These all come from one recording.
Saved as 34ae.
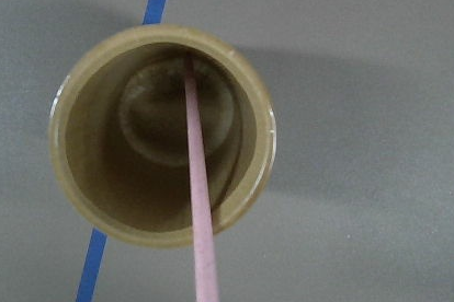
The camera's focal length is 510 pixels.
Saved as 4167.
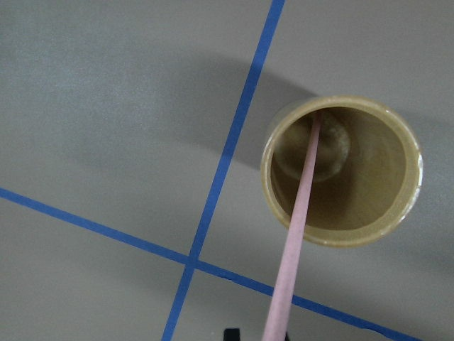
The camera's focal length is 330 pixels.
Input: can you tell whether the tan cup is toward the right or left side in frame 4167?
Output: right
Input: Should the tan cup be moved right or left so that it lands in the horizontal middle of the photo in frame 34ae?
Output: right
